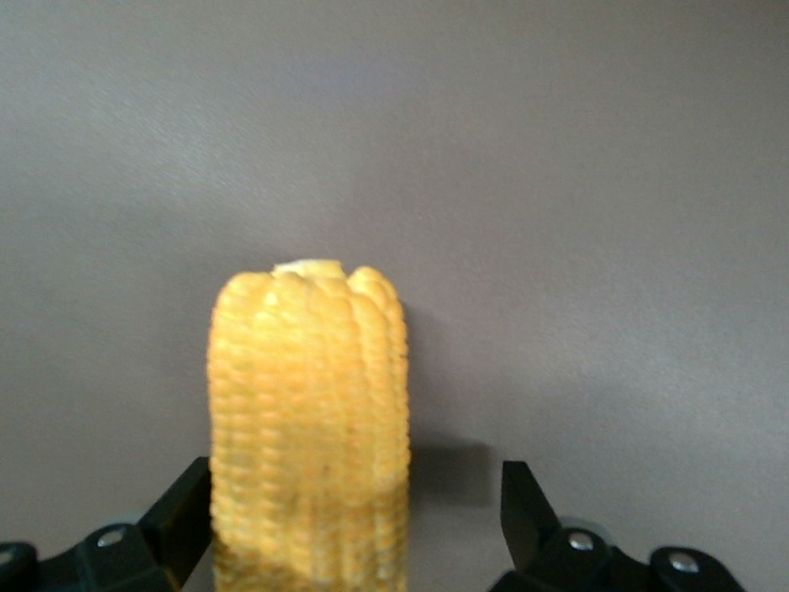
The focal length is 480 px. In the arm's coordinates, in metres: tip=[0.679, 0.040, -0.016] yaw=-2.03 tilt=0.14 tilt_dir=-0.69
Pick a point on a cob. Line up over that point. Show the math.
Cob: pixel (310, 432)
Spot straight below the gripper: (366, 471)
Error right in the image ≈ -0.012 m
Error up in the image ≈ 0.028 m
Image right, in the arm's axes = (cos(yaw), sin(yaw)) = (cos(-2.03), sin(-2.03)) = (-0.443, -0.896)
Image up, in the arm's axes = (-sin(yaw), cos(yaw)) = (0.896, -0.443)
Move = error right · image right + error up · image up = -0.012 · (-0.443, -0.896) + 0.028 · (0.896, -0.443) = (0.030, -0.002) m
Target = tip + move = (0.679, 0.040) + (0.030, -0.002) = (0.709, 0.038) m
Length of the move = √(0.030² + (-0.002)²) = 0.030 m
Lined up before the move (within 0.02 m)? 0.030 ≥ 0.02, so no
